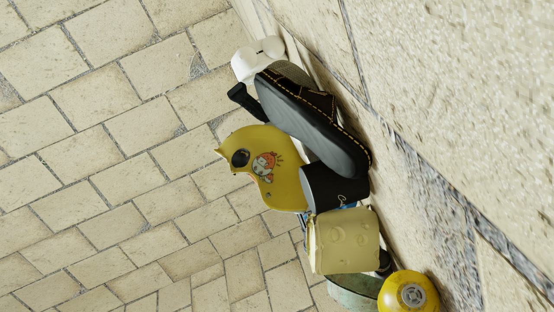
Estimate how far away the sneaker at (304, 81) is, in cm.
72.9
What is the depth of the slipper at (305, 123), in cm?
59.8
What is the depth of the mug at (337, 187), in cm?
62.9
